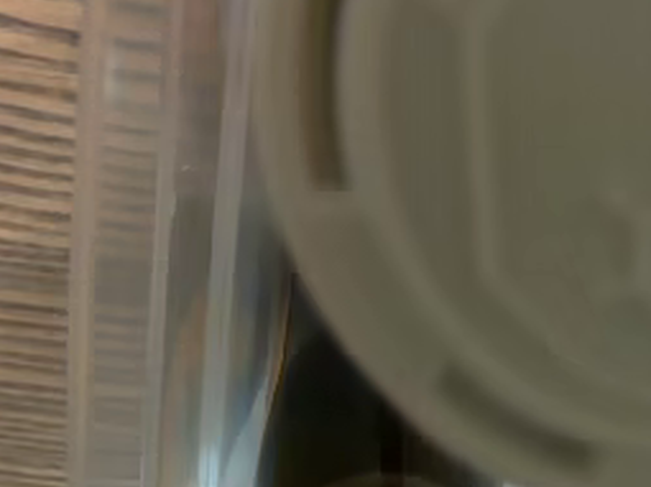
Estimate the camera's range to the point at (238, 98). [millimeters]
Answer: approximately 166 mm
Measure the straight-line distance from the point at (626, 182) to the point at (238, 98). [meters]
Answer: approximately 0.078 m
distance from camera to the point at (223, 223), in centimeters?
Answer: approximately 17.2 cm
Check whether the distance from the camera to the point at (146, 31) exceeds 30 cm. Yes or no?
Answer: no
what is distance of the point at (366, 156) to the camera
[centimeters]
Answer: approximately 16.4 cm
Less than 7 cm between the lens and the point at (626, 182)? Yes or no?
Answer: no
